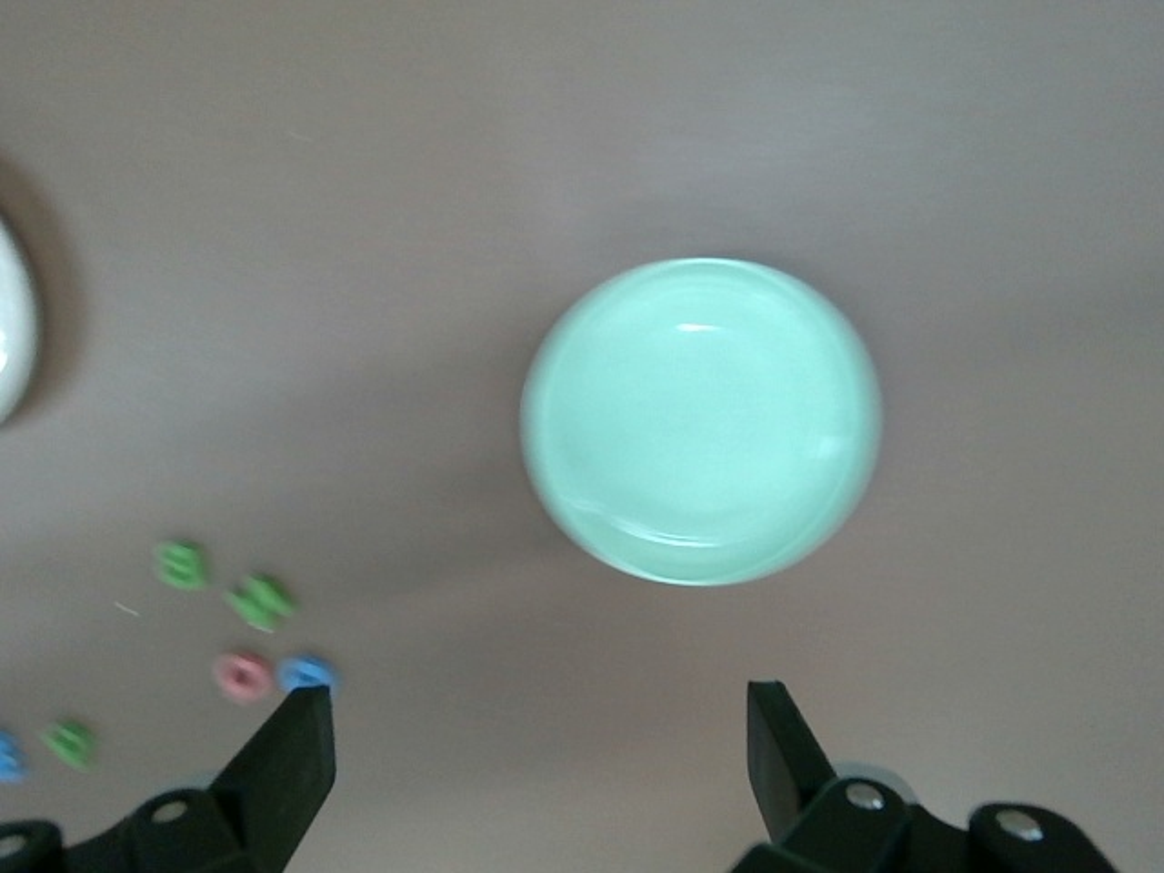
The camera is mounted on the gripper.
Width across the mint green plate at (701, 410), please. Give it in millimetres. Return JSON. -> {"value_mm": 214}
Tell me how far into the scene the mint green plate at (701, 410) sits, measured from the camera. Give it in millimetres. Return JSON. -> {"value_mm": 432}
